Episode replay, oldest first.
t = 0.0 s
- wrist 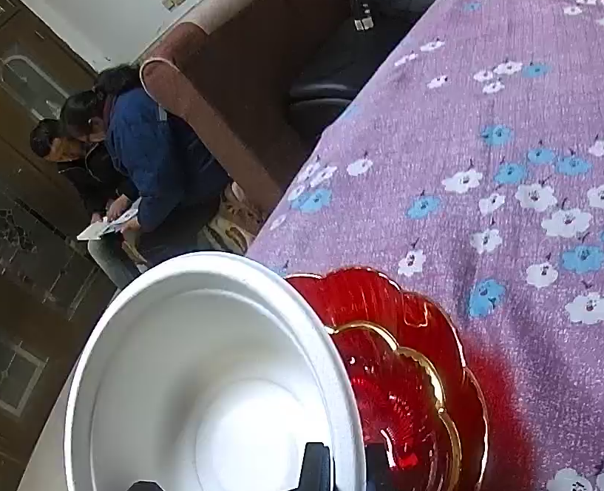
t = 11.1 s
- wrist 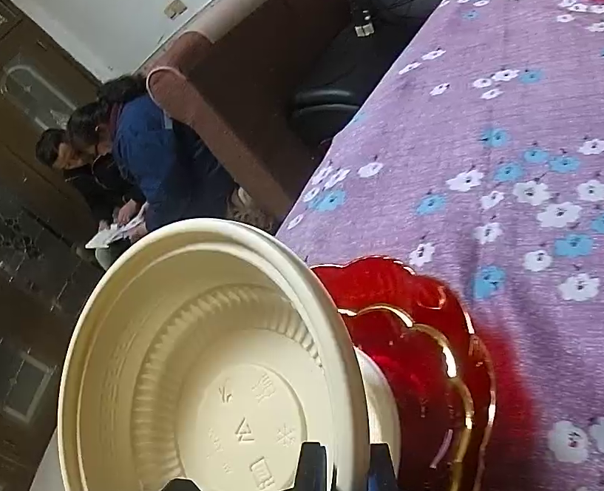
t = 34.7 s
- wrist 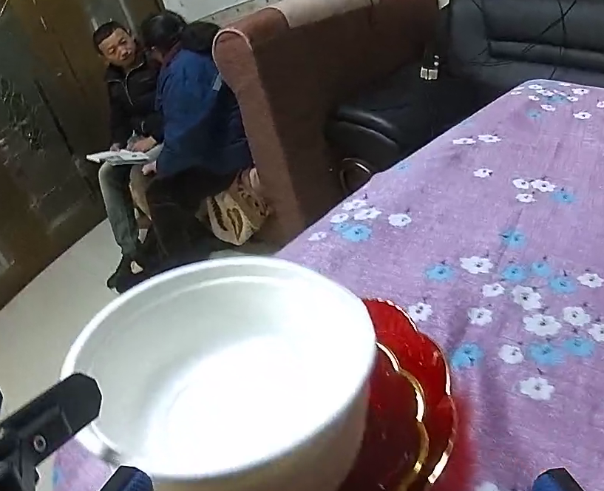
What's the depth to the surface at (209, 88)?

roughly 1.5 meters

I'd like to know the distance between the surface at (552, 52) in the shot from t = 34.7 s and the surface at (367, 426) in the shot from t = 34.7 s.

roughly 1.5 meters

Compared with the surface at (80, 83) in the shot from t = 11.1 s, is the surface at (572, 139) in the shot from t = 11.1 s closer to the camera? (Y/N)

Y

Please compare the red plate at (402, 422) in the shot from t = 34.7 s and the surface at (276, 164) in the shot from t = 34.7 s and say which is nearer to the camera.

the red plate at (402, 422) in the shot from t = 34.7 s

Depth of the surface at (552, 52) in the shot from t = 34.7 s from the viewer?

roughly 1.3 meters

